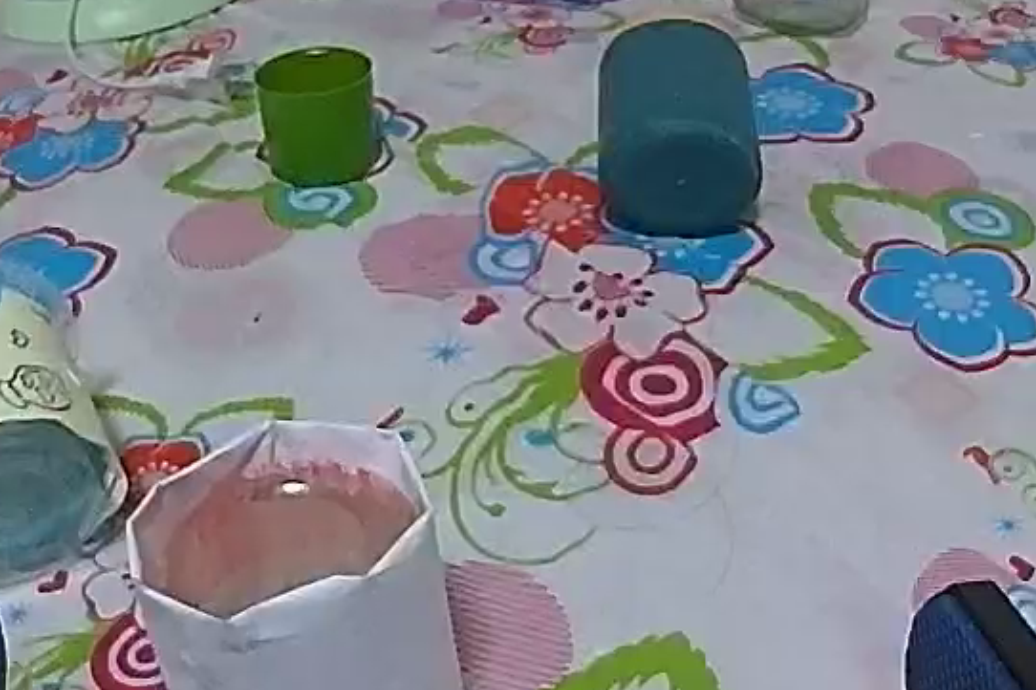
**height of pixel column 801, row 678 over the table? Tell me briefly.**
Relative to the table, the height of pixel column 801, row 678 is 0.000 metres.

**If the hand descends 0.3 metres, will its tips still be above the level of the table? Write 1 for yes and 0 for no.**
0.

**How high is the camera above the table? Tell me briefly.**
The lens's height over the table is 0.245 metres.

